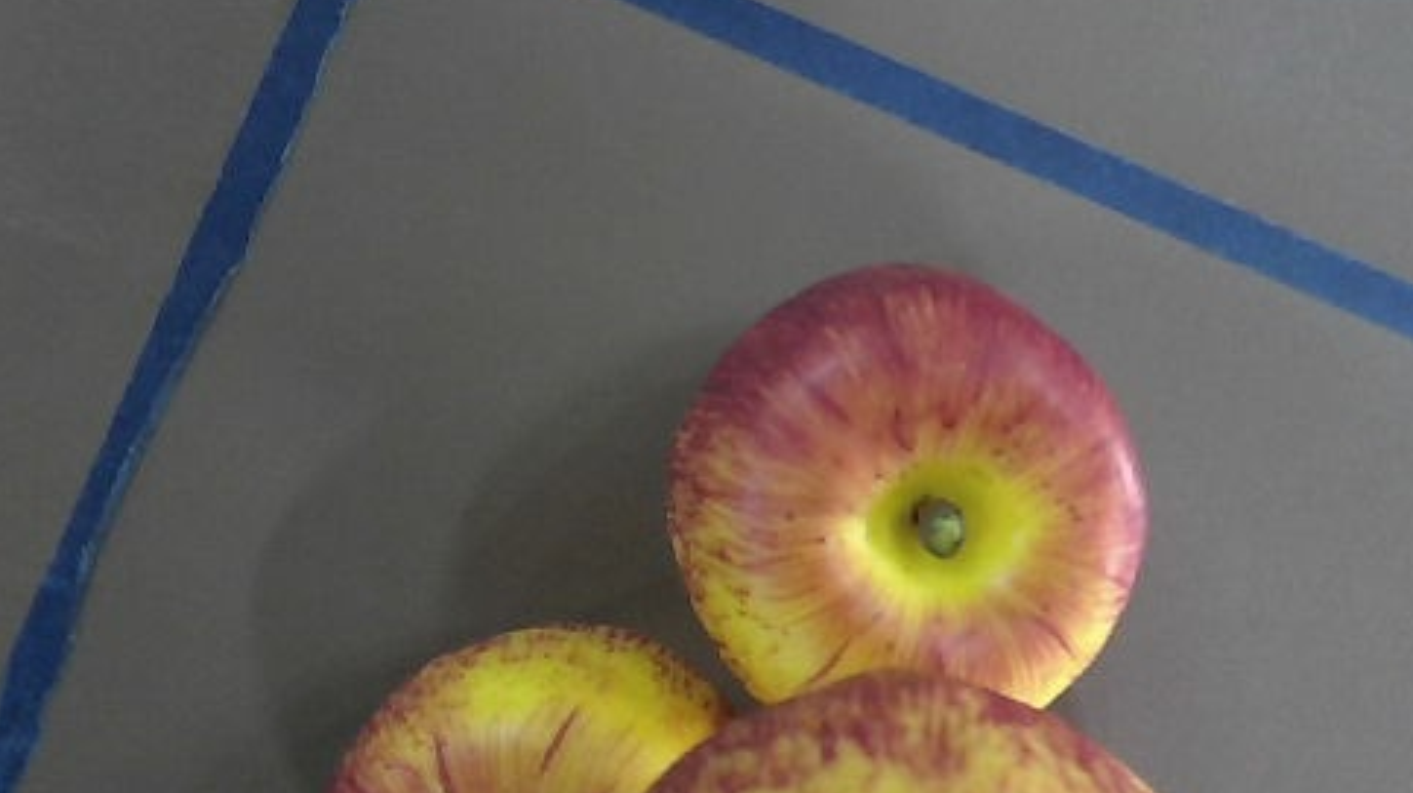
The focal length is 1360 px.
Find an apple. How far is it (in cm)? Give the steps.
Location: (905, 472)
Opposite edges: (671, 481), (1142, 486)
Span in the image = √((1142 - 671)² + (486 - 481)²) = 471 px
Real span ≈ 7.3 cm
Depth = focal length · real span / span in the image = 1360 · 7.3 / 471 = 21.1 cm
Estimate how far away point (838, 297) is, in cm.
21.0
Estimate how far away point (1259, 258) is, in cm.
25.7
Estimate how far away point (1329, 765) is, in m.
0.26
